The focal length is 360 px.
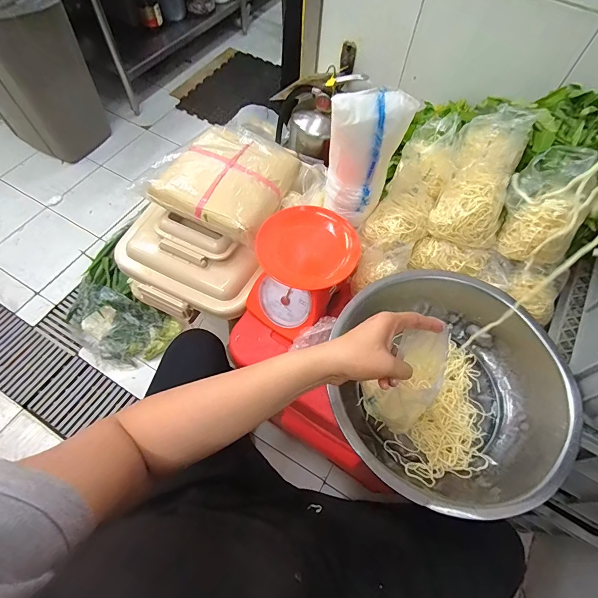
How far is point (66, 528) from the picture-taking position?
250mm

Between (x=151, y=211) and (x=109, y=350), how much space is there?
64.7cm

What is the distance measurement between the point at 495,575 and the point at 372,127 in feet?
2.215

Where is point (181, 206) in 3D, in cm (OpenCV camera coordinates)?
(-21.9, -17.2, 66.8)

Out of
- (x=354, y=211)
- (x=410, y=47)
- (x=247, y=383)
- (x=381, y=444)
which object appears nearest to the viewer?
(x=247, y=383)

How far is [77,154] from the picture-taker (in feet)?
5.679

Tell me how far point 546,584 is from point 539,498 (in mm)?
695

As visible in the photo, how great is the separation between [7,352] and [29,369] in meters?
0.134

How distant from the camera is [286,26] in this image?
159.5cm

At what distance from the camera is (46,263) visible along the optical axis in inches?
55.58

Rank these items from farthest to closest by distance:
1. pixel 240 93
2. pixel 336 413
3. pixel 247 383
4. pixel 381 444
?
1. pixel 240 93
2. pixel 381 444
3. pixel 336 413
4. pixel 247 383

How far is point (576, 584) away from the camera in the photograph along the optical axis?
2.675 ft

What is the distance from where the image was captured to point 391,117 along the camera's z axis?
0.527 m

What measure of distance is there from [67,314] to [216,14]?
1.891 m

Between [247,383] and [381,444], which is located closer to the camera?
[247,383]

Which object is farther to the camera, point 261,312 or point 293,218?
point 261,312

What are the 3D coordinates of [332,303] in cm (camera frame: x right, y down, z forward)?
(6.3, 0.8, 68.4)

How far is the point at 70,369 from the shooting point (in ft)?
4.100

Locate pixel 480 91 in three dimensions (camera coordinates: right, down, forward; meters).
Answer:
(0.391, -0.449, 0.777)

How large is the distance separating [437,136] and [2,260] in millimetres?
1608

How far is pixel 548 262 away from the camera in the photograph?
2.049 feet

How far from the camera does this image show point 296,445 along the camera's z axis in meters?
1.067

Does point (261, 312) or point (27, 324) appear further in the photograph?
point (27, 324)
